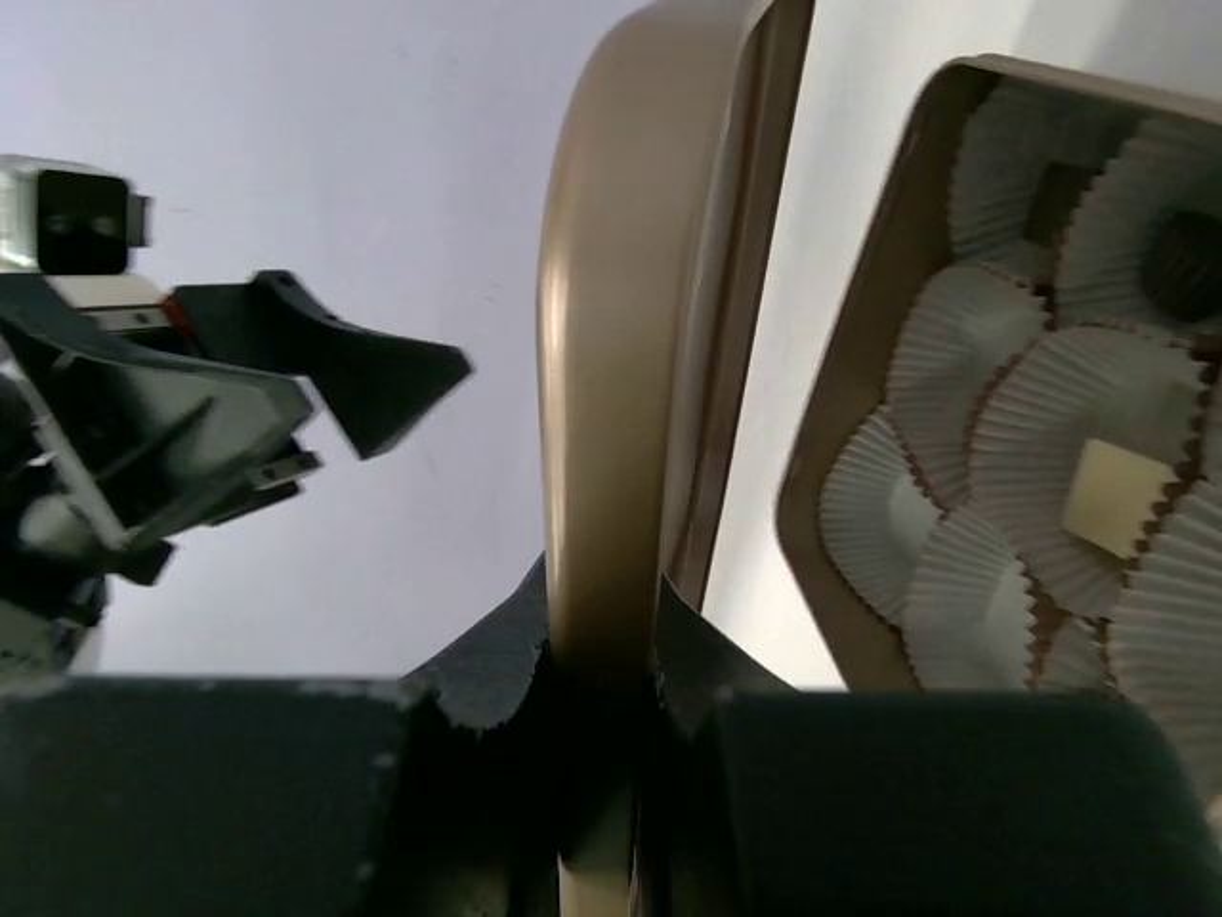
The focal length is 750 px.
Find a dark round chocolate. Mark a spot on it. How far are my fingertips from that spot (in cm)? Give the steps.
Where the fingertips would meet: at (599, 548), depth: about 14.9 cm
Dark round chocolate: at (1180, 268), depth: about 18.5 cm
Ahead = object depth - fingertip depth = 18.5 - 14.9 = 3.6 cm
Right of the fingertips: about 14.5 cm
Down from the fingertips: about -6.5 cm
Straight-line distance = sqrt(ahead^2 + right^2 + down^2) = sqrt(3.6^2 + 14.5^2 + (-6.5)^2) = 16.3 cm
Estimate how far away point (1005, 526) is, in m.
0.219
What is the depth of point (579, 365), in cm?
6.9
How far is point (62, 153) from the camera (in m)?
0.541
